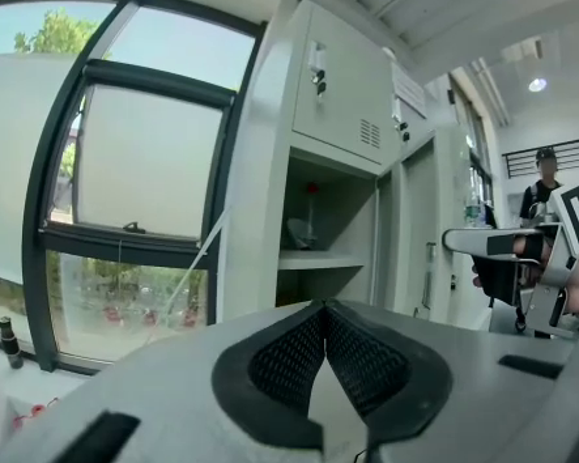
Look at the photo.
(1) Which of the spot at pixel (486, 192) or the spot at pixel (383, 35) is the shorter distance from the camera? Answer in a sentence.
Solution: Between the spot at pixel (383, 35) and the spot at pixel (486, 192), the nearer to the camera turns out to be the spot at pixel (383, 35).
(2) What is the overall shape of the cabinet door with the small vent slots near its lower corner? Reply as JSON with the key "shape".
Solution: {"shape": "rectangular"}
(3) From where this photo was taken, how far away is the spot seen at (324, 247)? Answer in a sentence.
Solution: The camera is separated from the spot seen at (324, 247) by 64.4 centimeters.
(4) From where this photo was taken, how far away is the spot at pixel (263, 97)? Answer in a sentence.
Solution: The camera sees the spot at pixel (263, 97) at a depth of 46.3 centimeters.
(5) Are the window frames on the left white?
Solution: No, they're dark.
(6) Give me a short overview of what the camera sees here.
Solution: Two dark gripper fingers reach over a pale work surface in a bright room. Ahead are light-coloured metal cabinets with an open shelf, and to the left is a large dark-framed window with greenery outside. On the right, a person in a dark cap and dark top stands in the background, near a pale device at the edge of the view.
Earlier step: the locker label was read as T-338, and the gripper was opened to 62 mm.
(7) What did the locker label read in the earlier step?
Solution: The locker label read T-338.
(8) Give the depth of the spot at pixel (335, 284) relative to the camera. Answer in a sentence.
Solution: From where the picture was taken, the spot at pixel (335, 284) is about 59.2 centimeters away.
